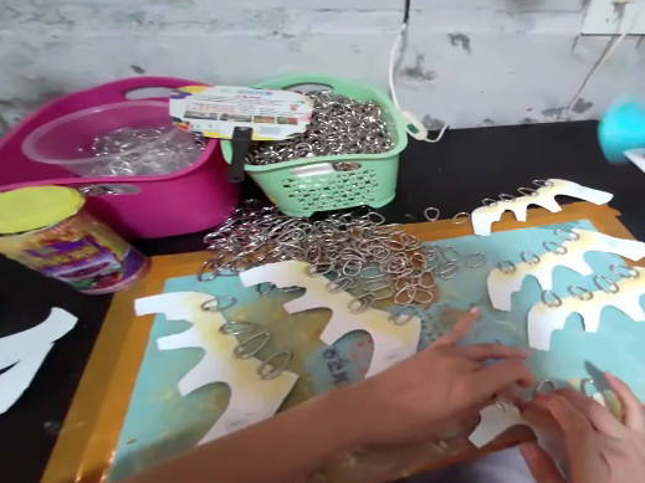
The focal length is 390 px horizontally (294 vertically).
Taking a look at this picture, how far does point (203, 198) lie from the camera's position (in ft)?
1.681

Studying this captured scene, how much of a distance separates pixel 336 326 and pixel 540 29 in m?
0.595

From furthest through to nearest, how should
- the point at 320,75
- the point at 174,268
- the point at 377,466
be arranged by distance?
the point at 320,75, the point at 174,268, the point at 377,466

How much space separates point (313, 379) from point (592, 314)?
10.94 inches

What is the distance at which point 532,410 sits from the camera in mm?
292

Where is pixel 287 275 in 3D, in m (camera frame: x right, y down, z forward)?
(-0.030, 0.045, 0.455)

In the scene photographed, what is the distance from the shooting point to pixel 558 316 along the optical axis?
13.84 inches

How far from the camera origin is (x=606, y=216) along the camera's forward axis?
43.2 cm

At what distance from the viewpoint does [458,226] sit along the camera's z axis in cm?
47.3

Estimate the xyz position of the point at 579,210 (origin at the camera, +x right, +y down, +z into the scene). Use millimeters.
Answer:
(339, -52, 451)

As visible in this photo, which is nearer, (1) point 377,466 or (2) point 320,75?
(1) point 377,466

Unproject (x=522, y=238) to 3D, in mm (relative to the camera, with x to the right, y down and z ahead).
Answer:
(237, -2, 437)

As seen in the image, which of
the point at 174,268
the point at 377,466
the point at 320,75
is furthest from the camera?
the point at 320,75

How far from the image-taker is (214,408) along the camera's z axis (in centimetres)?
38.7

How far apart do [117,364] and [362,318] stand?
0.209 metres

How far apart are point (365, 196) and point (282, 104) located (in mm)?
198

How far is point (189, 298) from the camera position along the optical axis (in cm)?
47.3

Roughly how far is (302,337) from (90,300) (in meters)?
0.254

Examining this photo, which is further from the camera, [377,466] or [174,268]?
[174,268]

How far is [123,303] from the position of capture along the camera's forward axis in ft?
1.628

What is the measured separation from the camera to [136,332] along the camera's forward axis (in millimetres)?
465

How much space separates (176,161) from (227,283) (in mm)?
253
